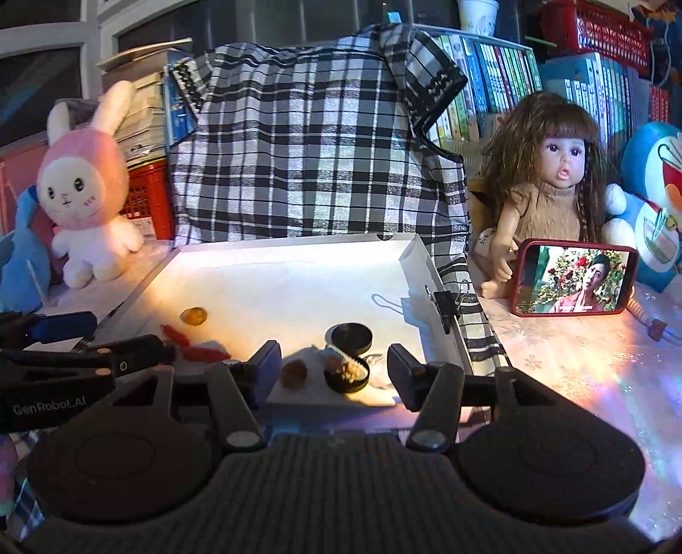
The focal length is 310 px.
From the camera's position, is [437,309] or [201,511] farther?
[437,309]

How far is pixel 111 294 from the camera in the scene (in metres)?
0.35

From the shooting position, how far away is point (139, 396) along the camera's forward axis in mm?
69

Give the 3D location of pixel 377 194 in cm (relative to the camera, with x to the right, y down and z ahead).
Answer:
(4.9, -9.2, 37.4)

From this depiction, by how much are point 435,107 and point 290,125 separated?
0.18m

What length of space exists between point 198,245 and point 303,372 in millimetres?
233

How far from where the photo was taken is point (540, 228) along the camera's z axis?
311mm

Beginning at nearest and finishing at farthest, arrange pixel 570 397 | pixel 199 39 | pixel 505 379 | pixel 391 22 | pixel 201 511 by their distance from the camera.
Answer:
pixel 201 511
pixel 505 379
pixel 570 397
pixel 391 22
pixel 199 39

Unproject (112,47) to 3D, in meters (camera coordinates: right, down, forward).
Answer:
(-0.588, -0.585, 0.518)

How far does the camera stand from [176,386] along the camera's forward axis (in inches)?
2.95

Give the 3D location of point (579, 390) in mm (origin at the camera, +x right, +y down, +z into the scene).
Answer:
(195, 97, 188)

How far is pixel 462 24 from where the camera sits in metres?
0.40

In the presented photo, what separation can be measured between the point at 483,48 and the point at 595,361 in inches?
17.15

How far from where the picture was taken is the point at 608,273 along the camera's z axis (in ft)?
0.82

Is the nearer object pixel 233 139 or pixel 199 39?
pixel 233 139

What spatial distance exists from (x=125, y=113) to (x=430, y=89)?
0.41m

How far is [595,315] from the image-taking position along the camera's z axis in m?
0.27

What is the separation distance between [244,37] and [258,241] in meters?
0.57

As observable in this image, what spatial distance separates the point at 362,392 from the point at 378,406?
0.057 feet

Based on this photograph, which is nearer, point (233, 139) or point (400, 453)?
point (400, 453)

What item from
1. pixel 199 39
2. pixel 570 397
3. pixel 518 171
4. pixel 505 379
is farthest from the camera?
pixel 199 39

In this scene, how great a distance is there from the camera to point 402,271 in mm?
351

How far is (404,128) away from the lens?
0.36m
